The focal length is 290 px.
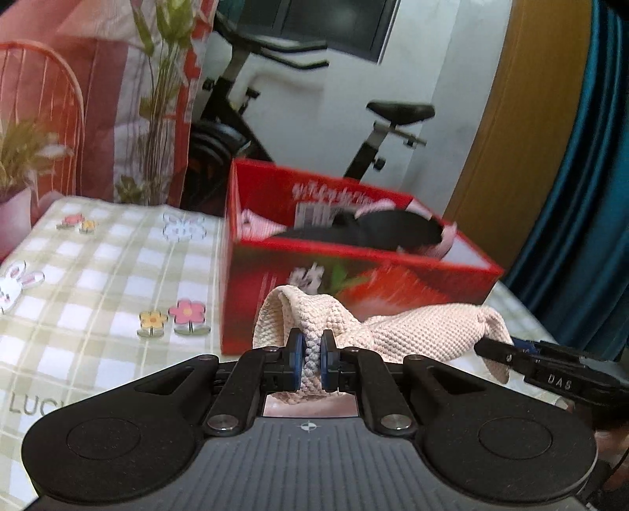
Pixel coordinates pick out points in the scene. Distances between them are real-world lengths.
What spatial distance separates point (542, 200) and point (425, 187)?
49.6 cm

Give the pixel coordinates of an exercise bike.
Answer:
[377,130]

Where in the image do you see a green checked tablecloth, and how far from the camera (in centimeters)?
[98, 275], 29.9 centimeters

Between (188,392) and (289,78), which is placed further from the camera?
(289,78)

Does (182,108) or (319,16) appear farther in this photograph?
(319,16)

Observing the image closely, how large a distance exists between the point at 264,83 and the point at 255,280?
1.24 m

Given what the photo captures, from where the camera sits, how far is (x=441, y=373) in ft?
0.28

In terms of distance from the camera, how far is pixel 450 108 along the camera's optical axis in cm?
95.1

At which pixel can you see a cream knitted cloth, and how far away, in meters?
(413, 334), 0.201 meters

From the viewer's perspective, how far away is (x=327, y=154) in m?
1.29

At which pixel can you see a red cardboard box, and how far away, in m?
[354, 275], 0.246 m

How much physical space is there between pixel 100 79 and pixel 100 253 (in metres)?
0.39

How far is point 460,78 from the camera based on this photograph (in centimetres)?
86.7

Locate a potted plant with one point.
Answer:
(15,188)

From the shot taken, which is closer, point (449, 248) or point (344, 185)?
point (449, 248)

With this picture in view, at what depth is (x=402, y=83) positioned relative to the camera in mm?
1098

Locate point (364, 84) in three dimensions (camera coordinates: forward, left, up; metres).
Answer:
(1.119, -0.249, 0.810)

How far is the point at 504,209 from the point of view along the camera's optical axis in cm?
73.3

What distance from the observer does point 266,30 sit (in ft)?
3.57

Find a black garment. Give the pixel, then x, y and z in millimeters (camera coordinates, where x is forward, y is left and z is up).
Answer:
(374, 232), at (338, -76, 39)

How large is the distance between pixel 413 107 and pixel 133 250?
3.043 feet

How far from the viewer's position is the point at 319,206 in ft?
1.48

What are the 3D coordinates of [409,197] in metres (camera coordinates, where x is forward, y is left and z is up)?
(0.481, -0.175, 0.119)
